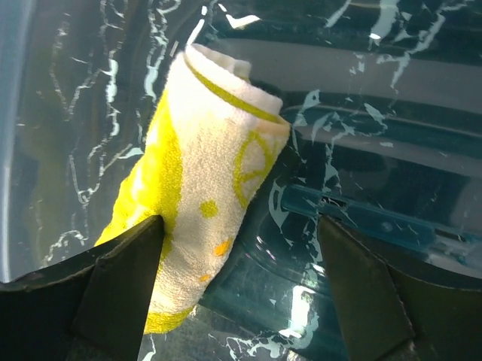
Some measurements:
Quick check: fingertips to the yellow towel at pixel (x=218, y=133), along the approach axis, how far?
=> 0.016 m.
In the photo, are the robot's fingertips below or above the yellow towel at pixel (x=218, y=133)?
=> Below.
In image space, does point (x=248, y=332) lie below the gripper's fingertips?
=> Yes.
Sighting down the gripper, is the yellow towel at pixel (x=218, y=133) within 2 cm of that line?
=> No.
